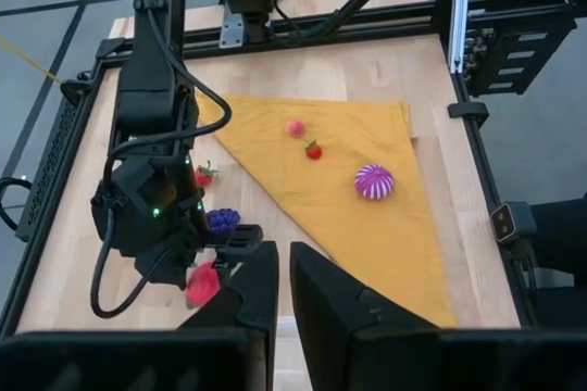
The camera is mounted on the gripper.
grip width for the purple striped ball: 5 centimeters.
the purple striped ball vs the small strawberry located at column 204, row 174 nearer: The purple striped ball.
